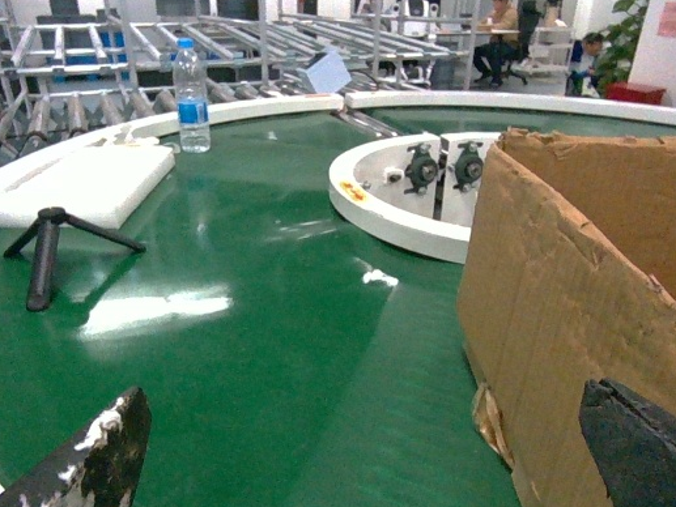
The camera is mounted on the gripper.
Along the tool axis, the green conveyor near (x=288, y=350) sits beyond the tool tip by 0.32 m.
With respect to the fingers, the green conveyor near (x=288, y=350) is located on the left.
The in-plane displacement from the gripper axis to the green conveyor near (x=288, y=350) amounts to 0.04 m left and 0.24 m down.
